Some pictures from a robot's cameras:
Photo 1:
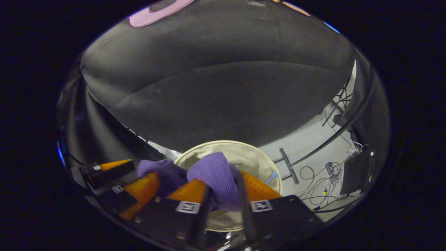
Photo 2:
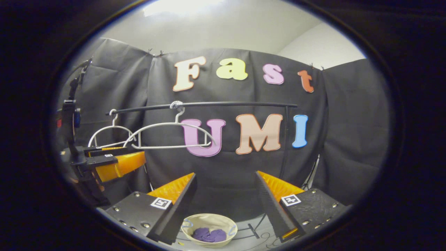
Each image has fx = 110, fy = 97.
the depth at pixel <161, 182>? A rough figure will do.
The range from the camera to pixel <161, 182> is 718 mm.

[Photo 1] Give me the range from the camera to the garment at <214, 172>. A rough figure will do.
As far as I can tell, the garment at <214, 172> is 124 mm from the camera.

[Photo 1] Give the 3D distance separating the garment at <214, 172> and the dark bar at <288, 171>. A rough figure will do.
The garment at <214, 172> and the dark bar at <288, 171> are 694 mm apart.

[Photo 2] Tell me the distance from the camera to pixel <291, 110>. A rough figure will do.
The camera is separated from pixel <291, 110> by 783 mm.

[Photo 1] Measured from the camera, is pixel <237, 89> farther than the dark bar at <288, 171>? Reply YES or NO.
NO

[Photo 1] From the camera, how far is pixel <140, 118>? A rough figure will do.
From the lens, pixel <140, 118> is about 389 mm away.

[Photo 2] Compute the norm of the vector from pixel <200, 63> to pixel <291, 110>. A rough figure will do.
The vector from pixel <200, 63> to pixel <291, 110> has a length of 881 mm.

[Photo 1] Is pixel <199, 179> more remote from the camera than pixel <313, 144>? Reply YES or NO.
NO

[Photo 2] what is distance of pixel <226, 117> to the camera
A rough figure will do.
The camera sees pixel <226, 117> at a depth of 772 mm.

